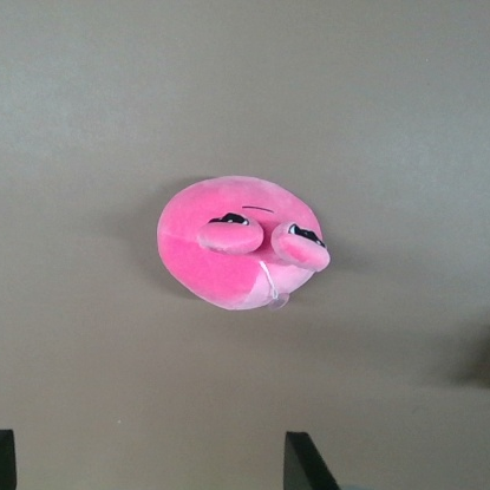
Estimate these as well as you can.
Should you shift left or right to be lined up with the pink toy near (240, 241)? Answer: Right.
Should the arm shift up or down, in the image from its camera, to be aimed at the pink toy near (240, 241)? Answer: Up.
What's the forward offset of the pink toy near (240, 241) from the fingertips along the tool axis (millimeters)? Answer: 255mm.
